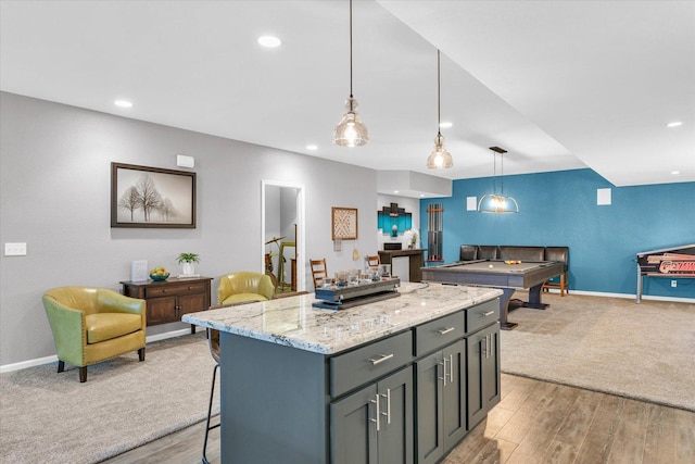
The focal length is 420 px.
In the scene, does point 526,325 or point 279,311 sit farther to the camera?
point 526,325

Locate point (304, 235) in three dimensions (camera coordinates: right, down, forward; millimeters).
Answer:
(-709, 54, 6863)

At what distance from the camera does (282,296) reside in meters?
2.93

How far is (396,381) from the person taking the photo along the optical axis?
192 cm

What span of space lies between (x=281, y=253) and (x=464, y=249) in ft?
14.4

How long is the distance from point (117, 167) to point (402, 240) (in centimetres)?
738

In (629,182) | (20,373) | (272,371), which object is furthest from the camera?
(629,182)

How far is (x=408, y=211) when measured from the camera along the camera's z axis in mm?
11062

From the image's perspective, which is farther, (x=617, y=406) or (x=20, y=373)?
(x=20, y=373)

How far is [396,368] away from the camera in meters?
1.95

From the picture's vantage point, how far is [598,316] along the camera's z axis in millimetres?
6430

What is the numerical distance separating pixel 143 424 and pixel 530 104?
12.0ft

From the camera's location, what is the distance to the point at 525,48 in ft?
7.45

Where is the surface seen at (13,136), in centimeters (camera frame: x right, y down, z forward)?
(-318, -91, 396)

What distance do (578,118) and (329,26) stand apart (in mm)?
2335

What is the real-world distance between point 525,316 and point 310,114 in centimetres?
447

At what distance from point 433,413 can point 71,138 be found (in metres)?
4.40

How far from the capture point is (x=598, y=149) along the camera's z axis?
486cm

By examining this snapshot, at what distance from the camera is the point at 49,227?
417cm

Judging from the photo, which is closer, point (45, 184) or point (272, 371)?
point (272, 371)

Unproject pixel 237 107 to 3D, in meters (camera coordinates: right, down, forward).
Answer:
(-1.16, -1.32, 4.38)

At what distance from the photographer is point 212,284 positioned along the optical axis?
5.54m

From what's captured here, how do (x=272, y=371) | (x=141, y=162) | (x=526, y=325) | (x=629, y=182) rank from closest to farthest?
(x=272, y=371)
(x=141, y=162)
(x=526, y=325)
(x=629, y=182)
